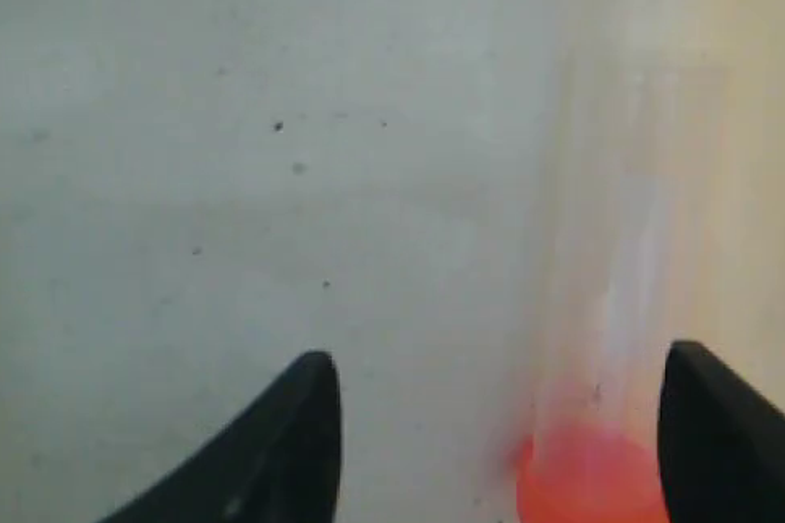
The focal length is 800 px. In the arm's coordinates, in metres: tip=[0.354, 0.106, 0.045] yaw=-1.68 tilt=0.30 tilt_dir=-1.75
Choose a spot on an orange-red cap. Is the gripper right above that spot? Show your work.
Orange-red cap: pixel (591, 494)
Going straight down, the gripper lands at: (431, 272)
Gap right in the picture: about 0.030 m
Gap up in the picture: about -0.047 m
Picture right, in the arm's axes = (cos(yaw), sin(yaw)) = (cos(-1.68), sin(-1.68)) = (-0.109, -0.994)
Picture up, in the arm's axes = (-sin(yaw), cos(yaw)) = (0.994, -0.109)
Move = gap right * picture right + gap up * picture up = 0.030 * (-0.109, -0.994) + (-0.047) * (0.994, -0.109) = (-0.050, -0.025) m
New position = tip + move = (0.354, 0.106) + (-0.050, -0.025) = (0.304, 0.081) m
Length of the move = sqrt((-0.050)^2 + (-0.025)^2) = 0.056 m
Lined up (within 0.02 m)? 0.056 >= 0.02, so no
